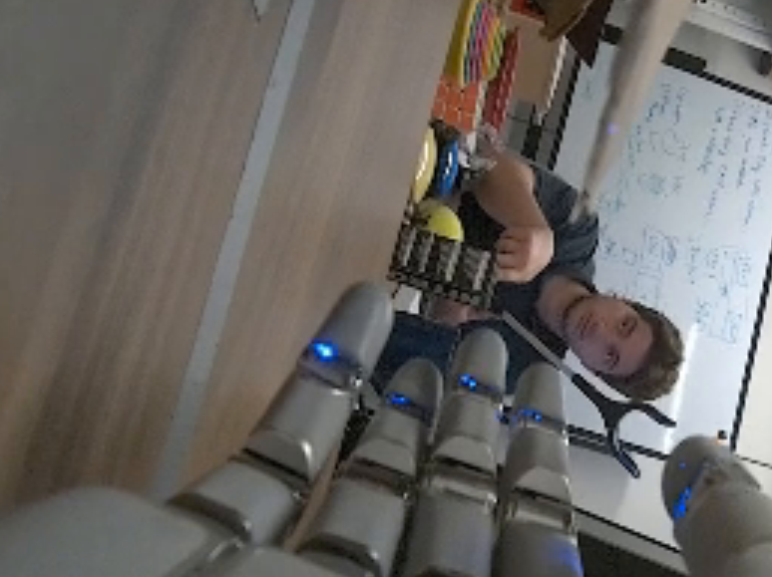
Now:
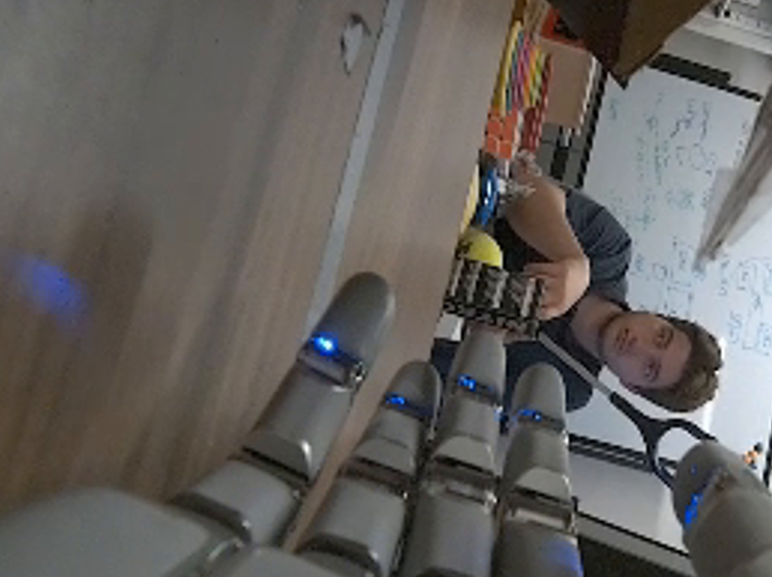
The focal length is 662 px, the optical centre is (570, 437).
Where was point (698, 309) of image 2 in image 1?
[667, 295]
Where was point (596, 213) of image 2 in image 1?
[565, 193]
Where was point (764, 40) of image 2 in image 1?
[740, 28]
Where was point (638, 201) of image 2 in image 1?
[610, 184]
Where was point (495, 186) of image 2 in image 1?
[456, 158]
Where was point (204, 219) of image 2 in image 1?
[81, 149]
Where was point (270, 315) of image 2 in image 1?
[169, 262]
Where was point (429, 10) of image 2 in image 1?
out of view
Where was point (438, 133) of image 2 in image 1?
[377, 93]
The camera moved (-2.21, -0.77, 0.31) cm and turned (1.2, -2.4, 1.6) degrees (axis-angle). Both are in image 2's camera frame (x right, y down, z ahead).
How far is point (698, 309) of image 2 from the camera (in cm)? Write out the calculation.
Same point in image 1: (667, 295)
Lens distortion: small, but non-square pixels can throw off triangulation
Depth: about 211.8 cm
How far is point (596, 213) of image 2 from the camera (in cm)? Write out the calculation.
Same point in image 1: (565, 193)
Lens distortion: small, but non-square pixels can throw off triangulation
Depth: about 140.8 cm
